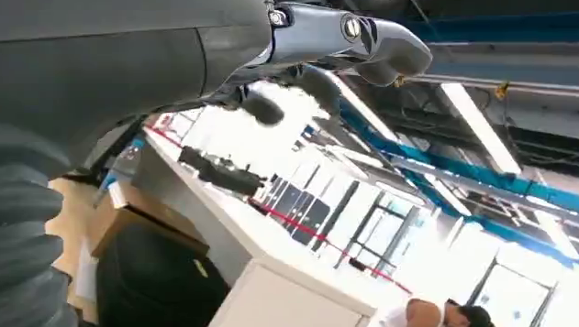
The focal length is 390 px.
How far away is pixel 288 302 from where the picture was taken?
1.489 ft

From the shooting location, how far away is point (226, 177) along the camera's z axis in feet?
2.725

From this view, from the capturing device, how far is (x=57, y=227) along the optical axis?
87.2 cm

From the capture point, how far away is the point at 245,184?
2.768 ft

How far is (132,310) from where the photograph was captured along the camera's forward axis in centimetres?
58.3

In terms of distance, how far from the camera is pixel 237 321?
16.99 inches

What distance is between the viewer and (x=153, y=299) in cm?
59.2
